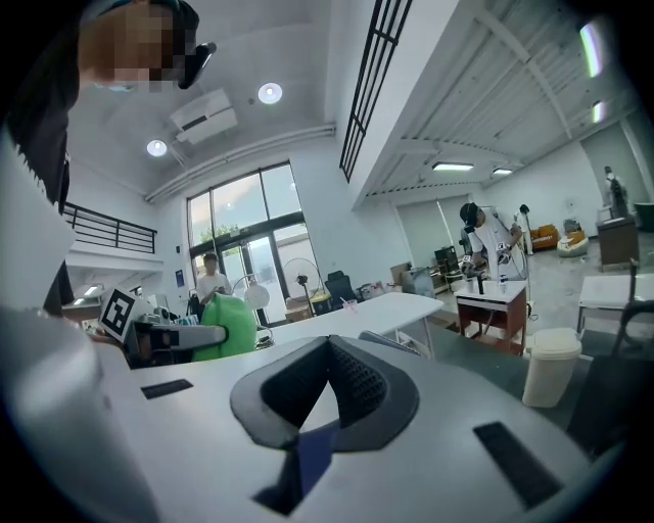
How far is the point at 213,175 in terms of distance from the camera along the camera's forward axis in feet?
11.398

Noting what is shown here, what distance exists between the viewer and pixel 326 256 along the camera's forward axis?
141.57 inches

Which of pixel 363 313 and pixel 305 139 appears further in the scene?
pixel 305 139

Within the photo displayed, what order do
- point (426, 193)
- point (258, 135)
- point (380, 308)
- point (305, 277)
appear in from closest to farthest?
point (380, 308)
point (305, 277)
point (258, 135)
point (426, 193)

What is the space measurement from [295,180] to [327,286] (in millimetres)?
2845

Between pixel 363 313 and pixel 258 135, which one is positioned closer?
pixel 363 313

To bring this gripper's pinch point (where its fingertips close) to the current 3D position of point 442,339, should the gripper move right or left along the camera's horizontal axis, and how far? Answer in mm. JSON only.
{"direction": "right", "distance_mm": 1203}

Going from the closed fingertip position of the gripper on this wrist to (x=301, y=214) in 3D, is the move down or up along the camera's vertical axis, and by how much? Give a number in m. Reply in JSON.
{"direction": "up", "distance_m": 1.249}

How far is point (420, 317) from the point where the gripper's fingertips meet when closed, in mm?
711

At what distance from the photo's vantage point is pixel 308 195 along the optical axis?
12.140 feet

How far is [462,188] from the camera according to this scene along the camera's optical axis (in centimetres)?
399.8

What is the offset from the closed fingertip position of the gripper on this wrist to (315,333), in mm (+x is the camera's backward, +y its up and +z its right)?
(-703, -347, -71)

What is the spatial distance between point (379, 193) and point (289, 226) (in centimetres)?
244.7

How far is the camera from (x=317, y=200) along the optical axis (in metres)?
3.690

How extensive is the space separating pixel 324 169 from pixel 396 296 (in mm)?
3856

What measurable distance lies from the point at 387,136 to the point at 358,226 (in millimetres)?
2269

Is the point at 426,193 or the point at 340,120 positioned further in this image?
the point at 426,193

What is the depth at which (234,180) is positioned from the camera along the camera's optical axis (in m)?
3.889

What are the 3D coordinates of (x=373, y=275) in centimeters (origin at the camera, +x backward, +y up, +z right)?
(-355.2, -33.2, 103.6)

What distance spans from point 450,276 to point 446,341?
8.329 ft

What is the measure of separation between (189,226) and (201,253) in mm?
1053

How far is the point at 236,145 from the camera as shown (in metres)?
3.197

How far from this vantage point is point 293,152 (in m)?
3.785

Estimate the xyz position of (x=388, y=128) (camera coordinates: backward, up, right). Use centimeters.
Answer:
(-139.7, 153.3, 68.4)

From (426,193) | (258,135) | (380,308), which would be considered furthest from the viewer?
(426,193)

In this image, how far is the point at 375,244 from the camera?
11.903 ft

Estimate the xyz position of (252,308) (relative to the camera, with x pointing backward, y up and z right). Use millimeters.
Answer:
(-710, -239, -381)
